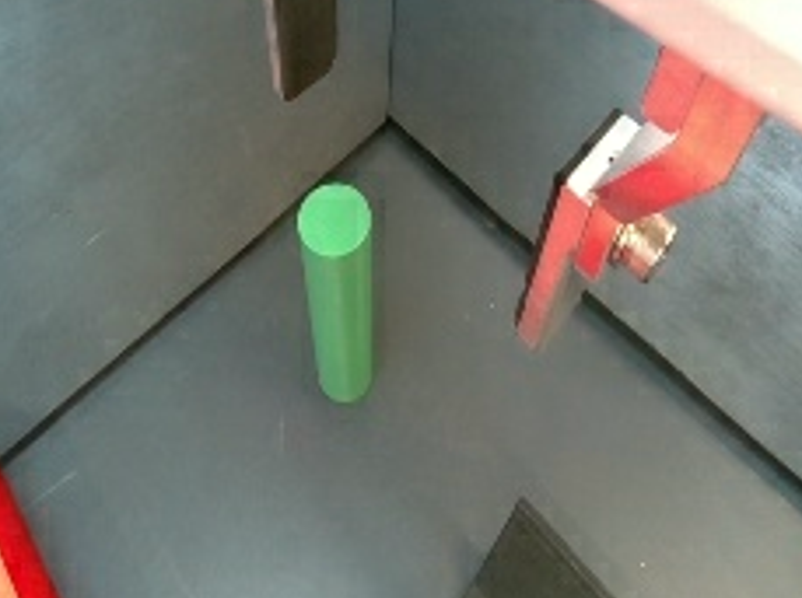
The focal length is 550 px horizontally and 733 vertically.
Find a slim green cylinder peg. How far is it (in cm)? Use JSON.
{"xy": [337, 218], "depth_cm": 24.4}
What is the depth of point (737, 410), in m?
0.295
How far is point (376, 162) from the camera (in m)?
0.401
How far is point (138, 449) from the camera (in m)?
0.302
